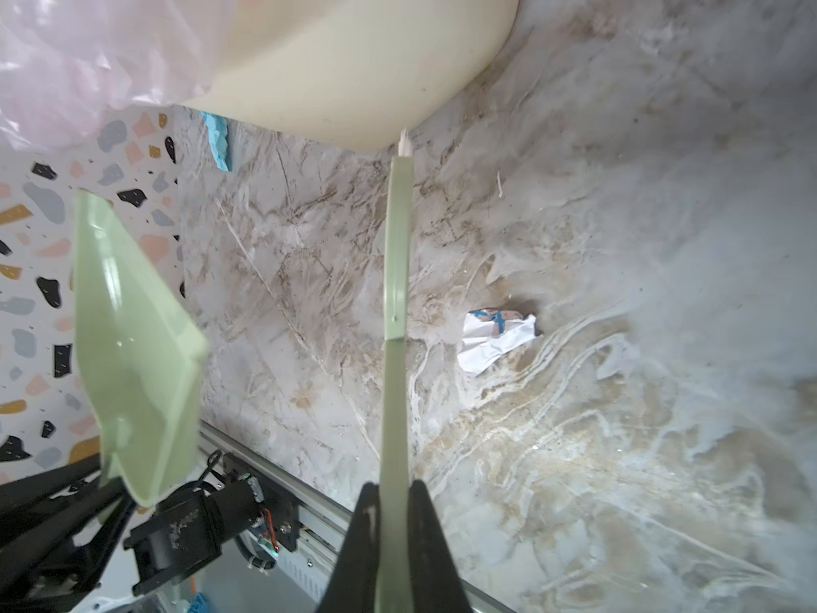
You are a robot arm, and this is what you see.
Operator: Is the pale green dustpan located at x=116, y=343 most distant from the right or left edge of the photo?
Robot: Right.
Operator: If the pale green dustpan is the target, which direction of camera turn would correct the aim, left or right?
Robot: Left.
